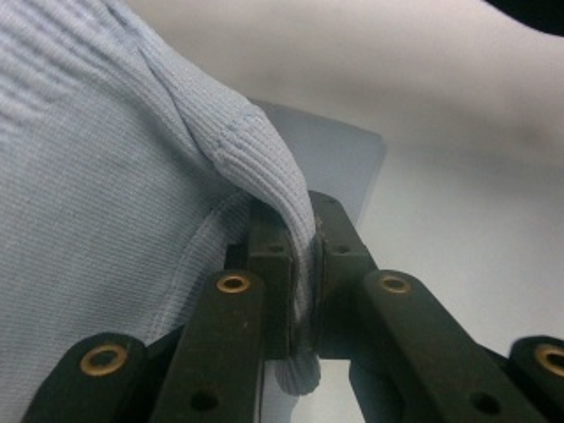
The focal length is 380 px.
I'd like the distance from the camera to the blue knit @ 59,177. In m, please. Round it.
Around 0.10 m
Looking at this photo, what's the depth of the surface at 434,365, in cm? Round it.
Around 5 cm
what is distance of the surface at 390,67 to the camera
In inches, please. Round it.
Around 9 in
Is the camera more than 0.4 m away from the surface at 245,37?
No
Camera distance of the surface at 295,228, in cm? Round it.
Around 9 cm
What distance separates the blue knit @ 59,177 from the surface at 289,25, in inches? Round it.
Around 7 in
